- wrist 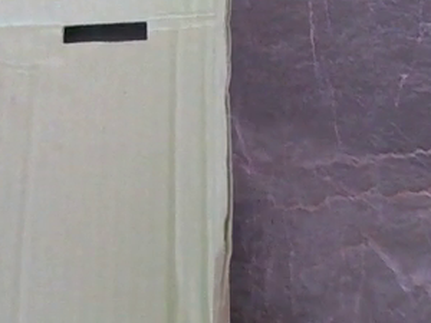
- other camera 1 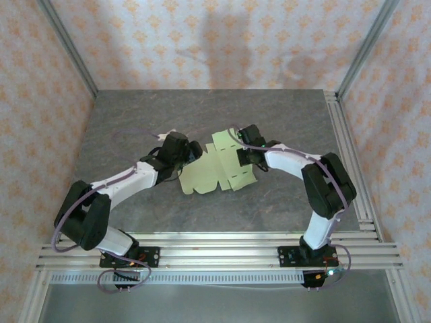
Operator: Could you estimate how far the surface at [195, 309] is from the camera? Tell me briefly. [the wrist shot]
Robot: Looks like 128 mm.
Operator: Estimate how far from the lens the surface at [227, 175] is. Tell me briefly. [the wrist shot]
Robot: Looks like 135 mm.
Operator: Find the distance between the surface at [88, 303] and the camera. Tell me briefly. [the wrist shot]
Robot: Around 127 mm.
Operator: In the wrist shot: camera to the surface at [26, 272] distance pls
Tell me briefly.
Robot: 129 mm or so.
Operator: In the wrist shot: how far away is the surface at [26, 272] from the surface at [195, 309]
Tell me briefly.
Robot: Roughly 40 mm.
